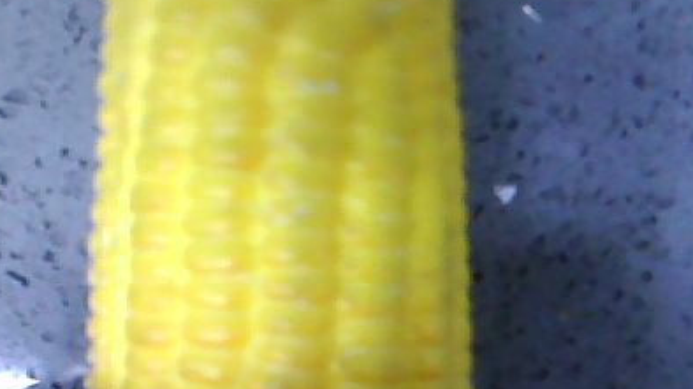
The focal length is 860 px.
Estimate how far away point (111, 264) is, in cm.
9.8
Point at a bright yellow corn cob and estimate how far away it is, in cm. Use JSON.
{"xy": [282, 335], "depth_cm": 9.0}
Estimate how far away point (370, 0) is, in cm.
9.5
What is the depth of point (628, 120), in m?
0.14
